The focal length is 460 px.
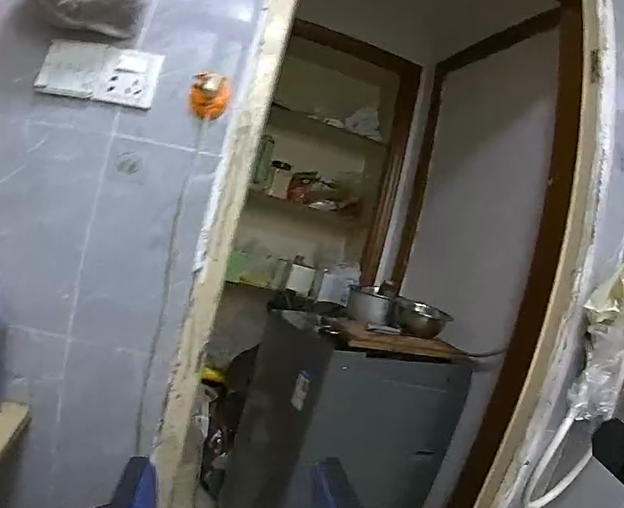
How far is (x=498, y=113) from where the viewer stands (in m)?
1.508

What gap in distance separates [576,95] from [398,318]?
2.738 ft

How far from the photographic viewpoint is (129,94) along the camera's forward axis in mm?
593

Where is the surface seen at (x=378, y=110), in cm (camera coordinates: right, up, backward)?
(33.0, 69.4, -214.8)

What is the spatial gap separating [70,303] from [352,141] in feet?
5.646

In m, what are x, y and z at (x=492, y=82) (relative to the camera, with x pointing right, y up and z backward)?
(0.687, 0.664, -1.574)

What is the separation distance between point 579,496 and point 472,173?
3.740ft

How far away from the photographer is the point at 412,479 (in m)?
1.245

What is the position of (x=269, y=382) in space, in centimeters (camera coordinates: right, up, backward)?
(-13.1, -39.9, -140.5)

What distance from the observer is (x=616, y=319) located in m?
0.757

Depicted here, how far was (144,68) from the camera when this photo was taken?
0.596m

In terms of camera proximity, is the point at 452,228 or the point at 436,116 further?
the point at 436,116

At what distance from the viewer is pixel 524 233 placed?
1.263m

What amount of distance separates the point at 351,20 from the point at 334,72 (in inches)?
11.11

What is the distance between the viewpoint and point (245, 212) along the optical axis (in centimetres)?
203.6

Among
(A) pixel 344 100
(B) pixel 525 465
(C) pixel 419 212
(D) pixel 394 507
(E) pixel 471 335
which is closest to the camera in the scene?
(B) pixel 525 465

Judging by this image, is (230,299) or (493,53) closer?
(493,53)

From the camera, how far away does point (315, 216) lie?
6.992ft

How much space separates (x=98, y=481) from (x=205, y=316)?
12.53 inches

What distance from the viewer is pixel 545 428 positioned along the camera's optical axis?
2.835 feet

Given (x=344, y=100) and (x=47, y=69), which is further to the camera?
(x=344, y=100)

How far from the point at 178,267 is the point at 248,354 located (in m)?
1.078

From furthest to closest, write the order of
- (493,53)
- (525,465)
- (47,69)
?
(493,53), (525,465), (47,69)
